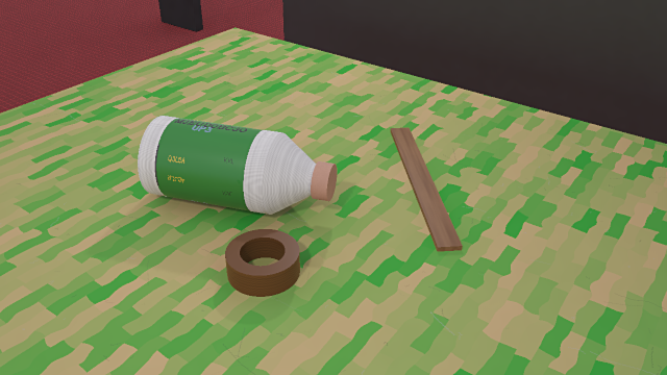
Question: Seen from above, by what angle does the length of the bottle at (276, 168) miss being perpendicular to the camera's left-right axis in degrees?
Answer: 75 degrees.

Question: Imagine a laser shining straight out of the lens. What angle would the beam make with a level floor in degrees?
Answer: 33 degrees.

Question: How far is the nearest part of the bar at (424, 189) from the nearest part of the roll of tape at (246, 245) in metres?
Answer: 0.105 meters.

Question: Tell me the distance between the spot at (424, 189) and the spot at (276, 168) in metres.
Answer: 0.139 meters.

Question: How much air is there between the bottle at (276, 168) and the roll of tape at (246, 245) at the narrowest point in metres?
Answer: 0.025 meters.

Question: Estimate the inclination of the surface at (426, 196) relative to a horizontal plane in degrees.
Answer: 0 degrees.

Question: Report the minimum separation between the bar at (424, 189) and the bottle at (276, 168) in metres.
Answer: 0.073 meters.

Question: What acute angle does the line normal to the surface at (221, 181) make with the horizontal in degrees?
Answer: 11 degrees.

